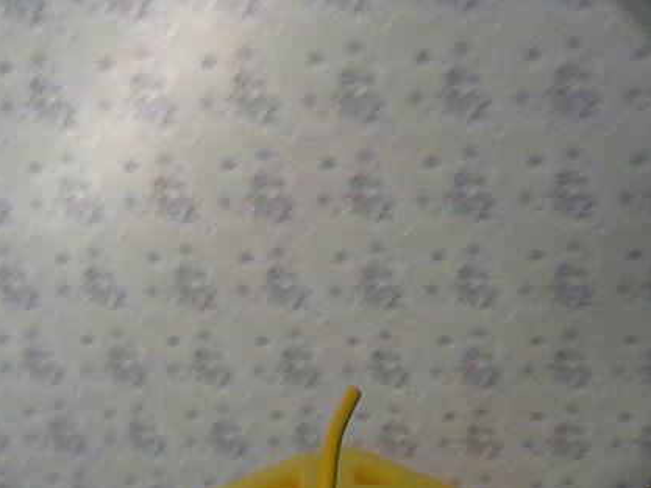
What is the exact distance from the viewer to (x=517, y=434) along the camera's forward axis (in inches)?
24.13

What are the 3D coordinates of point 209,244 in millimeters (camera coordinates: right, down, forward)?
(-105, 0, 554)

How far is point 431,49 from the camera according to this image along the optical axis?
19.20 inches

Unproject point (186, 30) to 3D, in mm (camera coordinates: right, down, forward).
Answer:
(-112, -172, 489)

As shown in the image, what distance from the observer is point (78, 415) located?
0.626m

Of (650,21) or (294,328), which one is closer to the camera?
(650,21)

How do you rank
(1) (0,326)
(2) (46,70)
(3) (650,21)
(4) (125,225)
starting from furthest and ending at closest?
(1) (0,326) → (4) (125,225) → (2) (46,70) → (3) (650,21)

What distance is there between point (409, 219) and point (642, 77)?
218 millimetres

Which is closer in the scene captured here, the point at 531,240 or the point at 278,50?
the point at 278,50

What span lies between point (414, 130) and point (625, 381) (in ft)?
1.057

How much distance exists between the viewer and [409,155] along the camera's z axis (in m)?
0.518

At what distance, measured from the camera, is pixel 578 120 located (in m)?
0.502

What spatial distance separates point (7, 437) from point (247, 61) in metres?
0.473

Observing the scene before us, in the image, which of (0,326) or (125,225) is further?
(0,326)

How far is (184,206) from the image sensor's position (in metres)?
0.542

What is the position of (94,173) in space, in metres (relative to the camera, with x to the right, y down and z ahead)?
(-0.204, -0.062, 0.535)

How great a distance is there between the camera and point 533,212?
532 mm

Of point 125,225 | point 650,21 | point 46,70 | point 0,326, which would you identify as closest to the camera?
point 650,21

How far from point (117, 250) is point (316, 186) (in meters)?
0.194

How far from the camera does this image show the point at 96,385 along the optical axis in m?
0.613

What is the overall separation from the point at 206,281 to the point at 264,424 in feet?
0.546

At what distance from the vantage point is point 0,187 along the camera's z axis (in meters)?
0.543

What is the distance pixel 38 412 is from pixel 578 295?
0.551 m
